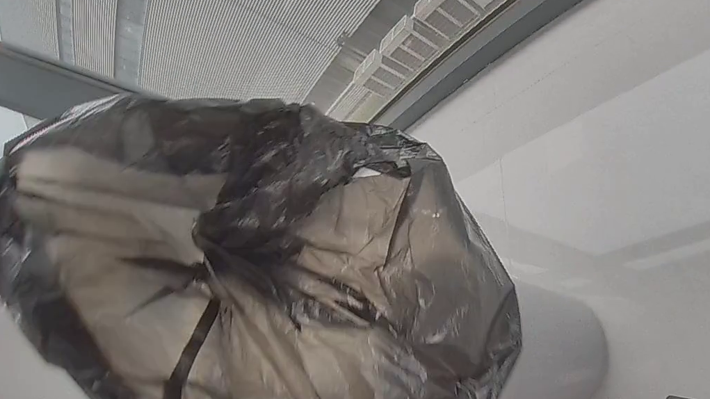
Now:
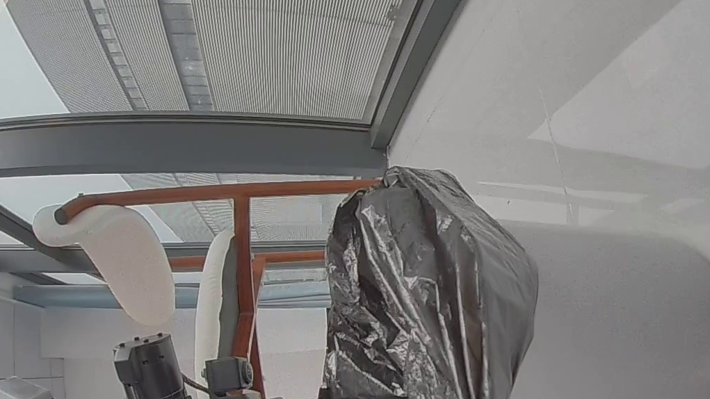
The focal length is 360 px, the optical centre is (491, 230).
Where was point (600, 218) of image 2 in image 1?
[530, 278]
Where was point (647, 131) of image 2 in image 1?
[567, 233]
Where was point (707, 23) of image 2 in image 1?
[613, 184]
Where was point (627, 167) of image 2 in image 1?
[552, 251]
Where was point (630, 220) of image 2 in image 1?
[549, 281]
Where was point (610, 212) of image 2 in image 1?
[537, 275]
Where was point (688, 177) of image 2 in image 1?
[586, 263]
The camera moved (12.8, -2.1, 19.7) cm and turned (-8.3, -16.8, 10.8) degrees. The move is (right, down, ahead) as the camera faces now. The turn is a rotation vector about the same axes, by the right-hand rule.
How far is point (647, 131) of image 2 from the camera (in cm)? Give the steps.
In image 1: (567, 233)
Lens distortion: too large to triangulate
Depth by eye ≈ 29.2 cm
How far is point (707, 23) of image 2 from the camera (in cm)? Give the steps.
In image 1: (613, 184)
Lens distortion: too large to triangulate
Depth by eye ≈ 22.9 cm
